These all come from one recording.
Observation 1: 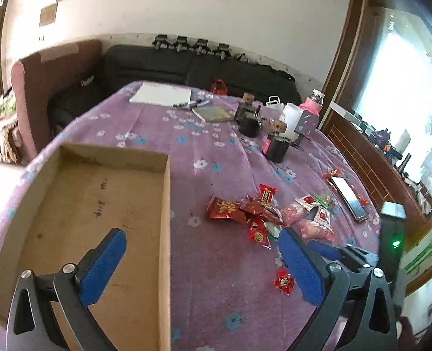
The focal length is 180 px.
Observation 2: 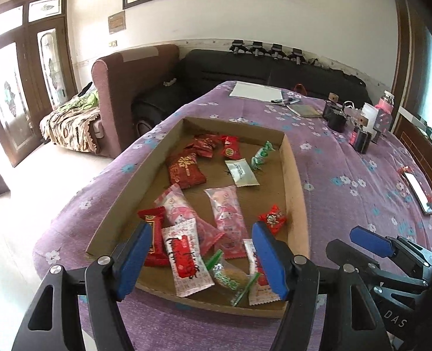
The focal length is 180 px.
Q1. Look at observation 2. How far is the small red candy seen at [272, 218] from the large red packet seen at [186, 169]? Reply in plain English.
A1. The small red candy seen at [272, 218] and the large red packet seen at [186, 169] are 13.6cm apart.

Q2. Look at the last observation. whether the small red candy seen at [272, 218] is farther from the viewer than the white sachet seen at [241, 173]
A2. No.

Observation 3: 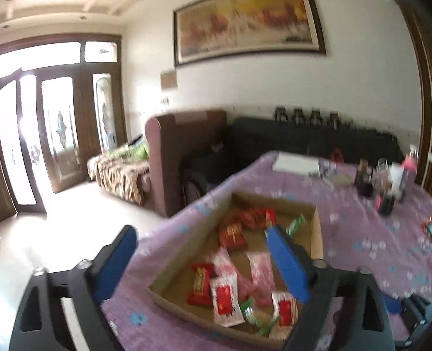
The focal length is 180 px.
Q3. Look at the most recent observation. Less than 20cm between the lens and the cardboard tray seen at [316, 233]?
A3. No.

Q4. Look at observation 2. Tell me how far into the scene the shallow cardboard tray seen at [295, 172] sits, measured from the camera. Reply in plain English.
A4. The picture puts the shallow cardboard tray seen at [295, 172] at a depth of 24.2cm.

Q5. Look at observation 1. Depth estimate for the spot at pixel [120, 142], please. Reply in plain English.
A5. Seen from the camera, the spot at pixel [120, 142] lies at a depth of 32.2cm.

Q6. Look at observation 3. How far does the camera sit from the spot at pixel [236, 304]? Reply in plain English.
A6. The distance between the lens and the spot at pixel [236, 304] is 18.0cm.

